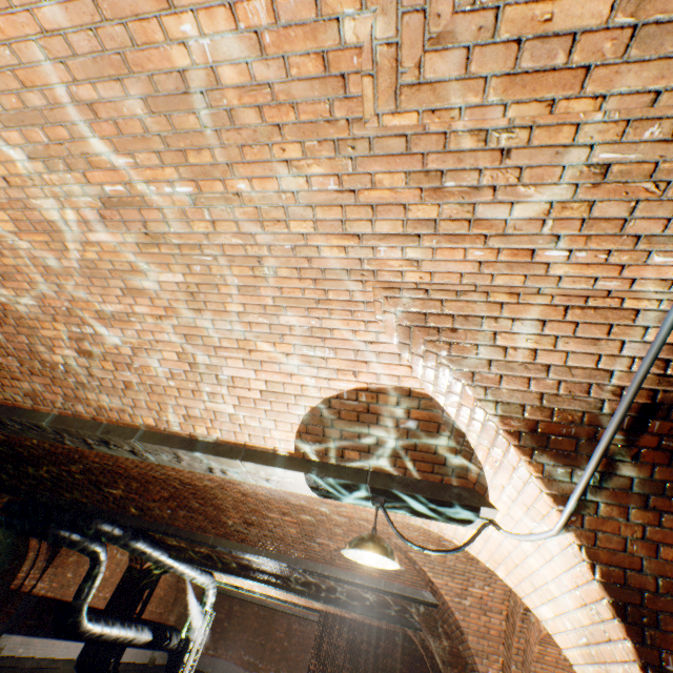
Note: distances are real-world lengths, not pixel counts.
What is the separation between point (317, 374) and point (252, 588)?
55.3 ft

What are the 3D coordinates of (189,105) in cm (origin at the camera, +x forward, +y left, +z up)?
(150, 66, 103)

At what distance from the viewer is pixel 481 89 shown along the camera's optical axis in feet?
3.98

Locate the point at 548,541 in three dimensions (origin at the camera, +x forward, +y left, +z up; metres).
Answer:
(2.30, -1.45, -1.40)

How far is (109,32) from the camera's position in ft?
4.42

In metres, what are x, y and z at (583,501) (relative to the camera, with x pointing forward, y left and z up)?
(2.05, -1.51, -1.00)

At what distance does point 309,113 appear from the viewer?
1.42 meters

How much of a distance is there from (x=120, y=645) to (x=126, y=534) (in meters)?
10.9

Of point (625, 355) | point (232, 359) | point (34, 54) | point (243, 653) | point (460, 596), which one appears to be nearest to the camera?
point (34, 54)

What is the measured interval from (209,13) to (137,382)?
2.95 meters

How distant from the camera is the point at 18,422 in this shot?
407cm

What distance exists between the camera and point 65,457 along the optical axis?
6879 mm

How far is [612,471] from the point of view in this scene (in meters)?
2.00

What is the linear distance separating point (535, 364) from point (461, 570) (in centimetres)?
506

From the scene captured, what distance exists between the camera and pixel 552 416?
2.03 metres

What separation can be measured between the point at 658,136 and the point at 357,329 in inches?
63.1

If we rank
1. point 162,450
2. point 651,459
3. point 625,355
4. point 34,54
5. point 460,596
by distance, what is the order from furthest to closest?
1. point 460,596
2. point 162,450
3. point 651,459
4. point 625,355
5. point 34,54

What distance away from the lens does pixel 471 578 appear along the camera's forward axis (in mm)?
5418

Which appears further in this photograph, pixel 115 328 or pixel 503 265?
pixel 115 328

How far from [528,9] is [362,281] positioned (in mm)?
1248

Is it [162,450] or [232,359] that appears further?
[162,450]

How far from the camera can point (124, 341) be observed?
2936 millimetres
